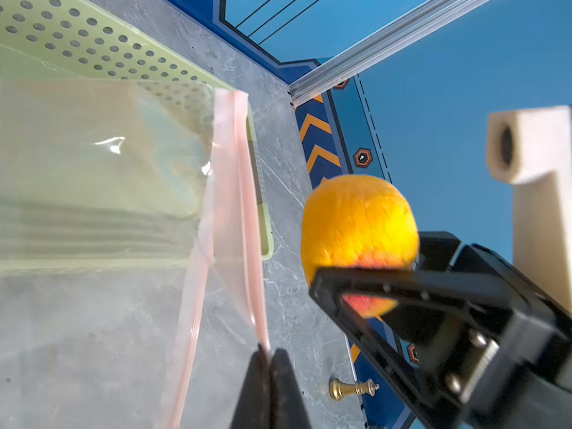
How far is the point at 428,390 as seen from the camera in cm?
15.8

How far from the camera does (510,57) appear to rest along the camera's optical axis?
2.002ft

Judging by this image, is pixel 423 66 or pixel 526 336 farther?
pixel 423 66

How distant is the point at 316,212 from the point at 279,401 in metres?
0.106

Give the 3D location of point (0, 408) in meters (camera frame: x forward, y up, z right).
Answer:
(0.226, -0.122, -0.193)

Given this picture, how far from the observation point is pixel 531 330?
0.141 m

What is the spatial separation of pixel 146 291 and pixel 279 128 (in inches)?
17.33

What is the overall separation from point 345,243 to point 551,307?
95 mm

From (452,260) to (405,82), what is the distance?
2.026 feet

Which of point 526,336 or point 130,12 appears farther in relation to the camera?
point 130,12

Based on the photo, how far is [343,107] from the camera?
2.592ft

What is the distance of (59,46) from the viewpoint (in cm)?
28.5

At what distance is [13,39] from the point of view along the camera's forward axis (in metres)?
0.265

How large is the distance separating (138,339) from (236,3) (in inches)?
20.42

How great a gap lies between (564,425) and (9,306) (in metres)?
0.328

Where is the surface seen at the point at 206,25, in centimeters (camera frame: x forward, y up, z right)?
(57.8, 33.3, -15.0)

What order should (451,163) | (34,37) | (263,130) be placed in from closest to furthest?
(34,37) → (263,130) → (451,163)

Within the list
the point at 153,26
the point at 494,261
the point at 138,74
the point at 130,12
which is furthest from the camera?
the point at 153,26

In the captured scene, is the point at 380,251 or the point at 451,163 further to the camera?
the point at 451,163

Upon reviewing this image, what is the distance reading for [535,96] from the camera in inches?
23.27

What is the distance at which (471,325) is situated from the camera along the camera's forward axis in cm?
14.9

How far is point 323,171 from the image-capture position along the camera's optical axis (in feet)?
2.666

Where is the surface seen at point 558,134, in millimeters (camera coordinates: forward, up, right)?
(143, 33, 116)
